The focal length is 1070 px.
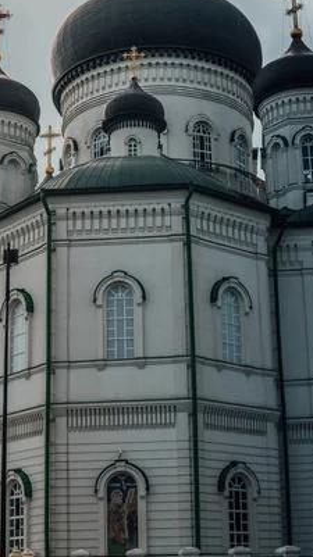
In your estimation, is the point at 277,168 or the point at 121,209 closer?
the point at 121,209

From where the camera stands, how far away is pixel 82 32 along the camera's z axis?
1401 inches

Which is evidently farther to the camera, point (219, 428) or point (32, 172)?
point (32, 172)

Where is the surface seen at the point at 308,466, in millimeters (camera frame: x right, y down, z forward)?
(4271, 5286, 30325)

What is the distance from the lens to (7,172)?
3577 centimetres

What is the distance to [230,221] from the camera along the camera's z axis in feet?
94.7

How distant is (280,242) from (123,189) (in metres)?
6.42

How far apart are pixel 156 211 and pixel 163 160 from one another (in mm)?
2304

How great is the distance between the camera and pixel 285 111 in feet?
123

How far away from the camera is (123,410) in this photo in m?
26.6

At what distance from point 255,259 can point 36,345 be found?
21.4 feet

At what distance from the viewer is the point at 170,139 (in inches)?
1347

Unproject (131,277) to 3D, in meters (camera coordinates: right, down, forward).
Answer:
(-0.64, -0.04, 27.25)

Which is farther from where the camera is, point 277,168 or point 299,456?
point 277,168

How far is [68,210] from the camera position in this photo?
1093 inches

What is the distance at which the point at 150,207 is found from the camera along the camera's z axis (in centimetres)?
2762

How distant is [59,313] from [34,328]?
1009 millimetres

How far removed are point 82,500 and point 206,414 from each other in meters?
3.70

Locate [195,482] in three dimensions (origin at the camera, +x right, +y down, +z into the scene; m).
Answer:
(0.94, 4.93, 25.97)

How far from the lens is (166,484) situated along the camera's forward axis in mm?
26015

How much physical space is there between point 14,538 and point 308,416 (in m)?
8.92
